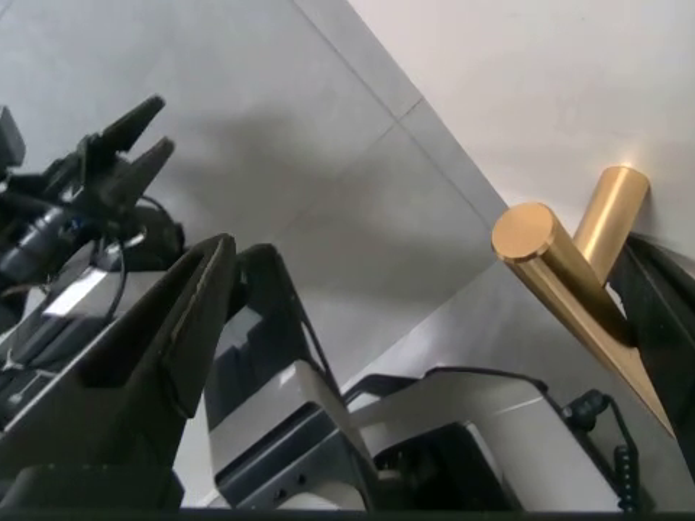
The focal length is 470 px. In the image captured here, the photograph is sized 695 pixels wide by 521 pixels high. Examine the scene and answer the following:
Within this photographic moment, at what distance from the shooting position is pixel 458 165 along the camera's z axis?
734 mm

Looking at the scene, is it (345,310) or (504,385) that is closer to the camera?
(504,385)

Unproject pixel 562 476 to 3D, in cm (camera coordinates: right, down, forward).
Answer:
(22.1, 22.3, 47.1)

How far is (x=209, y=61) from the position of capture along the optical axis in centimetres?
60.0

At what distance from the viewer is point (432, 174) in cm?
73.4

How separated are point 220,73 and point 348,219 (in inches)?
11.13

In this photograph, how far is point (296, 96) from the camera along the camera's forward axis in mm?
616

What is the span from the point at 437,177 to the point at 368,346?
1.412 ft

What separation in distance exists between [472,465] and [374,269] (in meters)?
0.401

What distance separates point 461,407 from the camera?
22.78 inches

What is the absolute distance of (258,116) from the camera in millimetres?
625

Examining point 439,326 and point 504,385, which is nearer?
point 504,385

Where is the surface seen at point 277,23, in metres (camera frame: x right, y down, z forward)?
(-0.084, -0.288, 0.582)

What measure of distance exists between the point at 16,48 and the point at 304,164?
35.7 centimetres

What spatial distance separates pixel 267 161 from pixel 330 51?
174 millimetres

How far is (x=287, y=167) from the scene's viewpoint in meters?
0.682

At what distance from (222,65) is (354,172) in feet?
0.742

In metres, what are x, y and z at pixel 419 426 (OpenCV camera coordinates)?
(0.092, 0.212, 0.601)

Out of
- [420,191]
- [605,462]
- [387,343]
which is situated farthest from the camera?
[387,343]

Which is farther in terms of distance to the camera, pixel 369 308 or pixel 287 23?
pixel 369 308

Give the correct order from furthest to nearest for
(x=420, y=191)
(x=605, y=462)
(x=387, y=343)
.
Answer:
(x=387, y=343), (x=420, y=191), (x=605, y=462)

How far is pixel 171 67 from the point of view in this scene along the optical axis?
60.5 centimetres

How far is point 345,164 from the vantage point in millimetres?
694
